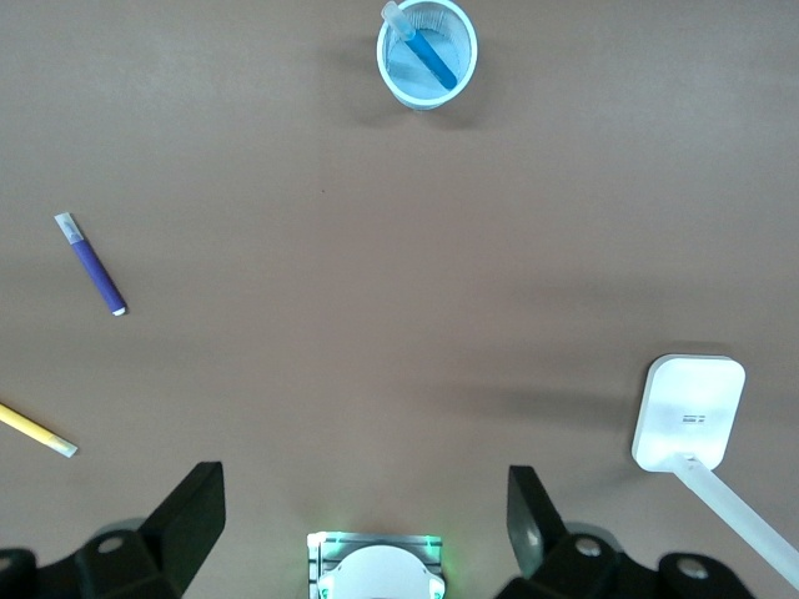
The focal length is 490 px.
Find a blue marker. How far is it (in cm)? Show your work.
Pixel: (90, 261)
Edge pixels: (61, 214), (122, 314)
Apparent size = √((122 - 61)² + (314 - 214)²) = 117 px
Actual size ≈ 13.4 cm
Distance from the camera = focal length · actual size / apparent size = 490 · 13.4 / 117 = 56.1 cm
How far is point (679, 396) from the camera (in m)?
0.615
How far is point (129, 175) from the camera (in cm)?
55.3
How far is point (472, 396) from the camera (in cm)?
63.5
